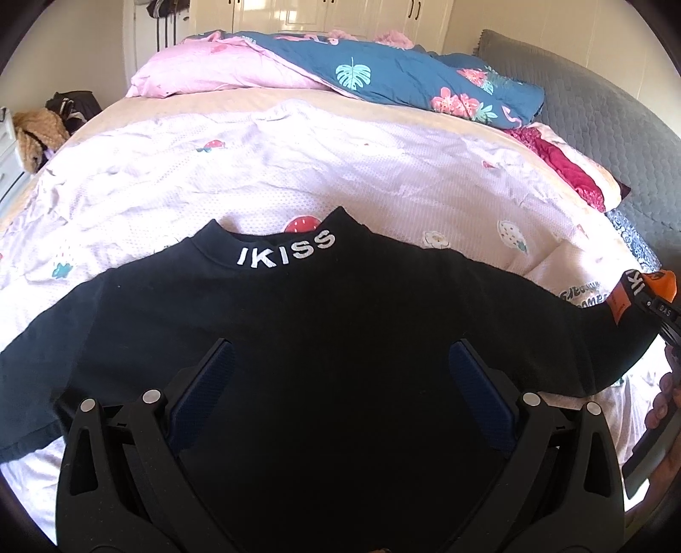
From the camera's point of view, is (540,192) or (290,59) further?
(290,59)

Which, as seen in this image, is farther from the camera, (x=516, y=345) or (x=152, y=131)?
(x=152, y=131)

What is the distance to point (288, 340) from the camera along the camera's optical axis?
0.18 metres

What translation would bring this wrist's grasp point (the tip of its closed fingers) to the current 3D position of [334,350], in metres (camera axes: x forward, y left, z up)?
(0.052, 0.004, -0.022)

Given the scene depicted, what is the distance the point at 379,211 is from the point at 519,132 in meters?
1.03

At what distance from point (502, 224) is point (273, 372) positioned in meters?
0.36

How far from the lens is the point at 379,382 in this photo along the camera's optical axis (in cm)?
17.1

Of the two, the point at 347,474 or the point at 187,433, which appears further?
the point at 347,474

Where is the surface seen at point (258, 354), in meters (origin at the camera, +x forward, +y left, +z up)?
(0.171, 0.057, -0.058)

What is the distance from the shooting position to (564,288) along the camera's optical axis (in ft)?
0.88

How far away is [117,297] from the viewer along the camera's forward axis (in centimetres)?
16.9

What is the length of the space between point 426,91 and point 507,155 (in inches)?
13.94

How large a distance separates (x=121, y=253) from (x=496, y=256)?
17.19 inches

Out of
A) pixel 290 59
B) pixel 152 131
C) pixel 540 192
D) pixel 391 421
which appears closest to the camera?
pixel 391 421

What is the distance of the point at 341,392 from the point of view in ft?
0.54

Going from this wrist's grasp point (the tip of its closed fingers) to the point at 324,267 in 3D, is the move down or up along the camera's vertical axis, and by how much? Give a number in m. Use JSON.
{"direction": "up", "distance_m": 0.039}

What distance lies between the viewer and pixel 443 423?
0.15 meters

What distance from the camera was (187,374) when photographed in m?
0.08

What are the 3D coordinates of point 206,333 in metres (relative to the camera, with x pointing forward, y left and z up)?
(0.172, 0.099, -0.046)

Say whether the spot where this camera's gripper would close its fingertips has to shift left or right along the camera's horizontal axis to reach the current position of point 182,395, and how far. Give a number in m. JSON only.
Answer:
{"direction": "left", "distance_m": 0.052}

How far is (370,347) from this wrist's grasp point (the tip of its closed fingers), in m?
0.07

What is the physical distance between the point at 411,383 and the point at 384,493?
0.273 ft

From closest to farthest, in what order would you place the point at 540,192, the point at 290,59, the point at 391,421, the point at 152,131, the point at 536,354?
the point at 391,421
the point at 536,354
the point at 152,131
the point at 540,192
the point at 290,59

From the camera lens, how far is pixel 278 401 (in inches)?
6.05

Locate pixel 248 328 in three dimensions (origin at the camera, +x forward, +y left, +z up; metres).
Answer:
(0.182, 0.068, -0.042)

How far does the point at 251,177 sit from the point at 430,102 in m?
0.72

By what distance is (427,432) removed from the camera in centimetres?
14.9
